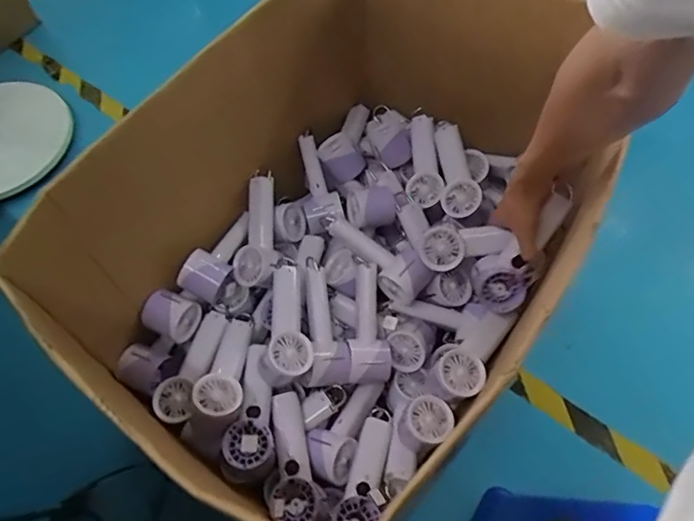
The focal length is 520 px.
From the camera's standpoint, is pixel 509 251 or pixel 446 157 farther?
pixel 446 157

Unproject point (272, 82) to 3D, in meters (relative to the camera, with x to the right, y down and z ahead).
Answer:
(-0.106, -0.253, 0.747)

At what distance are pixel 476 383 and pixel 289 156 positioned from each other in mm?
495

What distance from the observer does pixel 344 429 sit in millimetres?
747

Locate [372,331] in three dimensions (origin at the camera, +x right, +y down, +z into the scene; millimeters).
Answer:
(37, 104, 775)

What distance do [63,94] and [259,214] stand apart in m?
0.725

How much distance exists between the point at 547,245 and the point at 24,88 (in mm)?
1135

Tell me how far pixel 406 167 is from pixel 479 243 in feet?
0.750

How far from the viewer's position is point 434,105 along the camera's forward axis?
0.943 meters

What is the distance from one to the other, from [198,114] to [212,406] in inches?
14.98

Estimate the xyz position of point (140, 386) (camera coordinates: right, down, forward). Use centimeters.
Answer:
(-29.7, 18.1, 75.2)

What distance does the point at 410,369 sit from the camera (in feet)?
2.553

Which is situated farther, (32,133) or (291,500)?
(32,133)

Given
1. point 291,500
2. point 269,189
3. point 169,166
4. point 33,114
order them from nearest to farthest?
point 291,500
point 169,166
point 269,189
point 33,114

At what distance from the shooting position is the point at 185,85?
24.85 inches

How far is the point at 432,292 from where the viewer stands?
80.0 cm

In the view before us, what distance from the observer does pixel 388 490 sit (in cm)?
69.6

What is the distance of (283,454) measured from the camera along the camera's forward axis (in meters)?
0.698

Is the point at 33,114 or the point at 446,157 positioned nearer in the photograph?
the point at 446,157

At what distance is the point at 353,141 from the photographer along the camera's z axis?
35.19 inches

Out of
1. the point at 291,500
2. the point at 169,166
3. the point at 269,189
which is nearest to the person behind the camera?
the point at 291,500

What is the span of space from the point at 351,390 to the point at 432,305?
0.585 ft

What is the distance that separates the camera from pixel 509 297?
71.8cm
